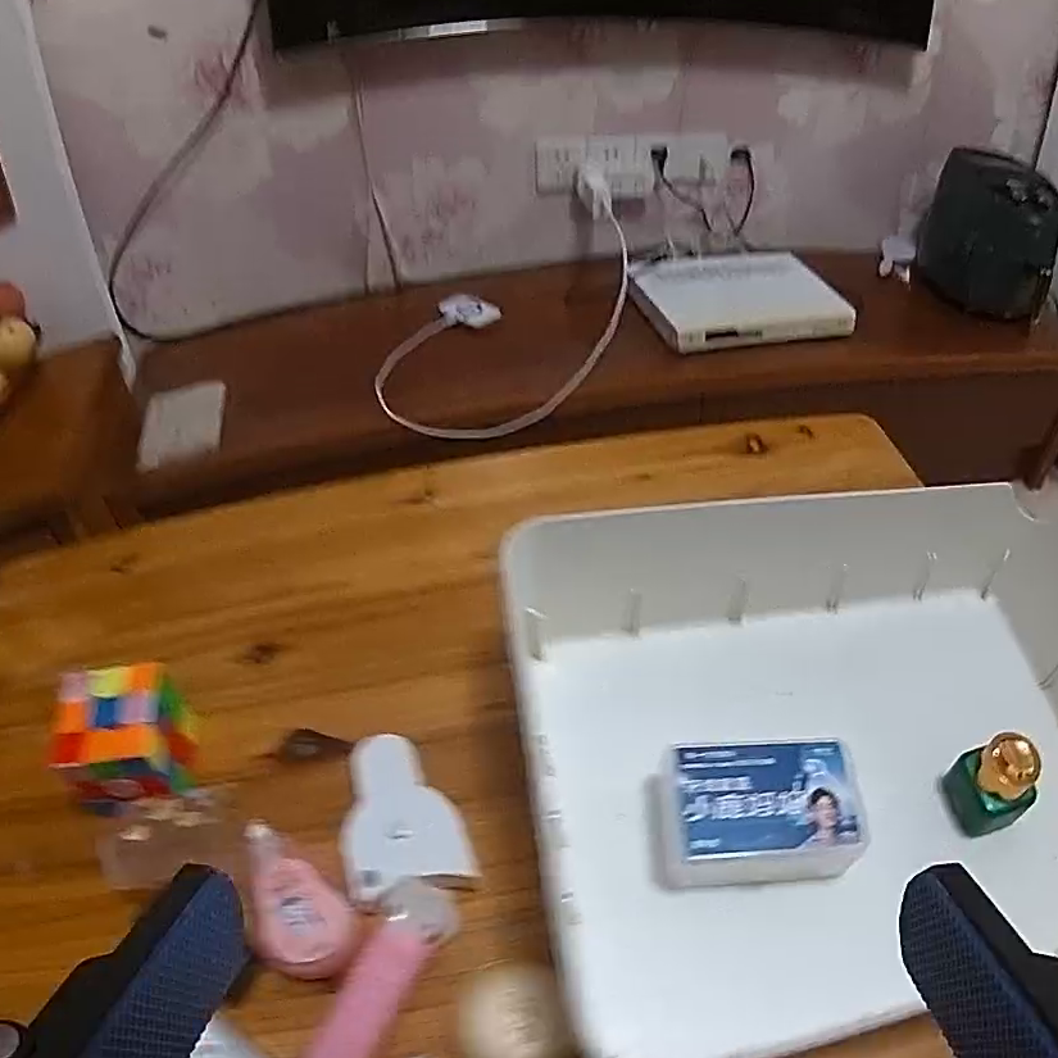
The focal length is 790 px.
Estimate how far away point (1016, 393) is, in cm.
124.1
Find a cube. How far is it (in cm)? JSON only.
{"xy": [123, 735], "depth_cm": 32.1}
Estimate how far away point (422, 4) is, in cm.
80.7
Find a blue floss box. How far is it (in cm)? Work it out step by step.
Location: (743, 809)
Edges: (760, 743), (767, 881)
Span in the image = √((767 - 760)² + (881 - 743)²) = 138 px
Real span ≈ 6.1 cm
Distance = focal length · real span / span in the image = 790 · 6.1 / 138 = 34.9 cm
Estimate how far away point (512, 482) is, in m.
0.498
